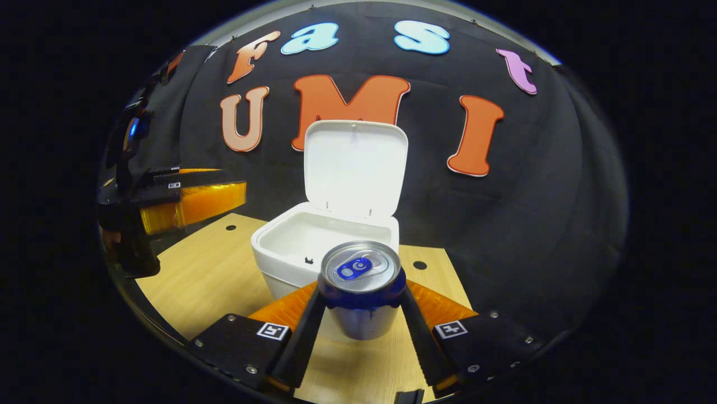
Can you estimate how far the open-lidded bin located at (291, 247) is from the spot at (269, 270)? Answer: around 13.7 cm
Can you tell me whether the open-lidded bin located at (291, 247) or the spot at (409, 197) is closer to the camera? Answer: the open-lidded bin located at (291, 247)
Tell me how far it is between the spot at (413, 247) and the can located at (360, 286). Answer: around 64.3 cm
Tell me how far it is between the spot at (336, 310) and the spot at (484, 244). Answer: around 69.6 cm
Measure how far the spot at (409, 197) and the spot at (339, 169) are from each other. Answer: around 31.6 cm
